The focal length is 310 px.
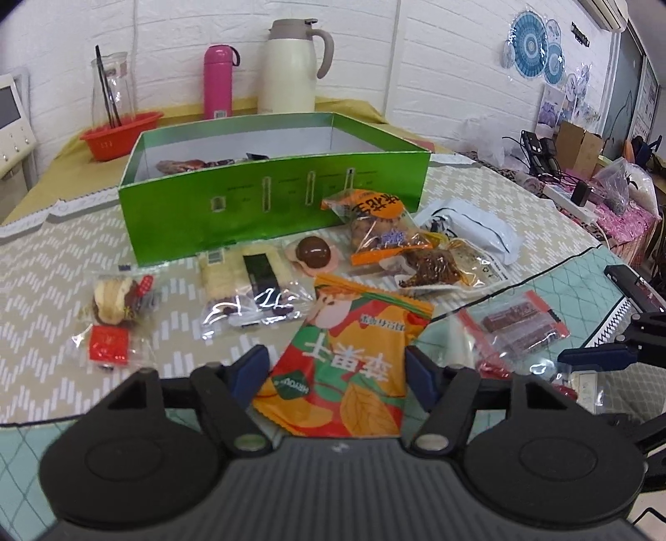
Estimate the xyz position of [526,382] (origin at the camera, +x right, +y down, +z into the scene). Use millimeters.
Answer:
(55, 32, 78)

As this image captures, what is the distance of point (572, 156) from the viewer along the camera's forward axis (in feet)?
3.579

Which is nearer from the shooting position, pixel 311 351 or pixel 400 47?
pixel 311 351

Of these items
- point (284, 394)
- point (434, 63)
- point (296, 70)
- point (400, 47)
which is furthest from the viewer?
point (434, 63)

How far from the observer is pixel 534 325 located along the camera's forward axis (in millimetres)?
194

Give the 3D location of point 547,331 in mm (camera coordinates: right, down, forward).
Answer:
(150, 40, 190)

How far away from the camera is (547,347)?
183 mm

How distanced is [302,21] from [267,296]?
61.6cm

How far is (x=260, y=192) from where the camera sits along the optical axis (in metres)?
0.222

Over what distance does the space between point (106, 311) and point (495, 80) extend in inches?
49.58

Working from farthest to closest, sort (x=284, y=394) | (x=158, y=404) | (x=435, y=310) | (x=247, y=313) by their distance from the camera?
(x=435, y=310) → (x=247, y=313) → (x=284, y=394) → (x=158, y=404)

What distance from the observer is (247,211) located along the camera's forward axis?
0.741 ft

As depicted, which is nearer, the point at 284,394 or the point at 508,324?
the point at 284,394

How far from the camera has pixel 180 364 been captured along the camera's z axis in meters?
0.150

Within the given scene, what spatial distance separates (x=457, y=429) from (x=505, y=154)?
107.7 centimetres

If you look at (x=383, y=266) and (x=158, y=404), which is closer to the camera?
(x=158, y=404)

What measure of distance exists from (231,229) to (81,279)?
0.457ft

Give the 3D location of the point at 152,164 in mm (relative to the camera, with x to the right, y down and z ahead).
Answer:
(-245, -145, 326)

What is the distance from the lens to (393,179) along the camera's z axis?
0.914 feet

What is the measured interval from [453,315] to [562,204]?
30.34 inches

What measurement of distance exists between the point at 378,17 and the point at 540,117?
94.9 centimetres

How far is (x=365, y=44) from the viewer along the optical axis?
2.134 ft

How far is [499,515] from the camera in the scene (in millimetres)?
37
